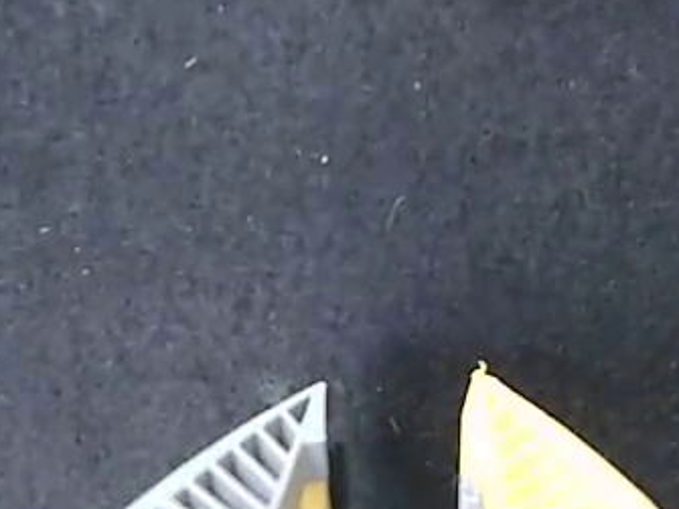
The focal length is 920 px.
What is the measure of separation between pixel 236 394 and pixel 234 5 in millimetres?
58

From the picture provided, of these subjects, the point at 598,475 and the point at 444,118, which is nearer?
the point at 598,475

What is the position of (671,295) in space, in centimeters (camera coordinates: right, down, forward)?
(4.6, 0.6, 12.7)

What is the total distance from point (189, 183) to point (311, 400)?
39 millimetres

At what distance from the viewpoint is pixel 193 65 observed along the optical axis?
14.1 centimetres

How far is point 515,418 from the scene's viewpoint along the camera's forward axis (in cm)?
11.5

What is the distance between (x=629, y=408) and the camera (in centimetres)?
12.7

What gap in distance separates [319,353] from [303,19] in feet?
0.162

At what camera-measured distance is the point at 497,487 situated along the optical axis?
0.337 feet

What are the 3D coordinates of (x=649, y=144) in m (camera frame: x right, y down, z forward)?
(0.043, -0.015, 0.127)

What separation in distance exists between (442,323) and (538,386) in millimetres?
16

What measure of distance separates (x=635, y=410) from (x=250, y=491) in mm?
55

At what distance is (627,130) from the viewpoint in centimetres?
12.8

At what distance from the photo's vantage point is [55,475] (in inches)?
5.66

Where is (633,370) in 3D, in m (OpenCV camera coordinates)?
(0.041, 0.016, 0.127)

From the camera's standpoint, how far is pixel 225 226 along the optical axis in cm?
13.9

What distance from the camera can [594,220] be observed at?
12.9cm

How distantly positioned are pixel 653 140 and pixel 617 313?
0.025 meters

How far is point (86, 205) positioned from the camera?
144mm

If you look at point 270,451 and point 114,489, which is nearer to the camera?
point 270,451
